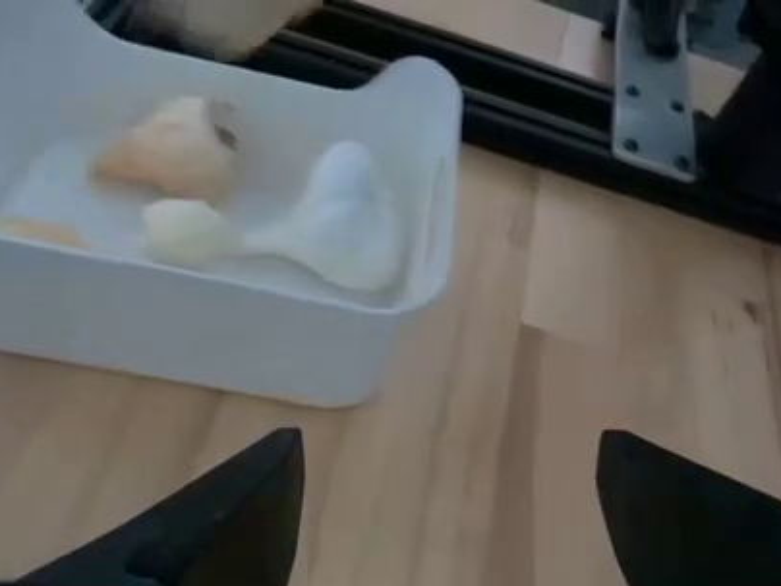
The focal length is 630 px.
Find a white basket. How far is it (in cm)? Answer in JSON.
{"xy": [281, 339], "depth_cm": 20.7}
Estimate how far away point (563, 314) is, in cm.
30.9
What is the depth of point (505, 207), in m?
0.341
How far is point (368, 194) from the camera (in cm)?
25.3
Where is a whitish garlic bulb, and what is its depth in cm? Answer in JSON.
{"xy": [174, 155], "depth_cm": 26.6}
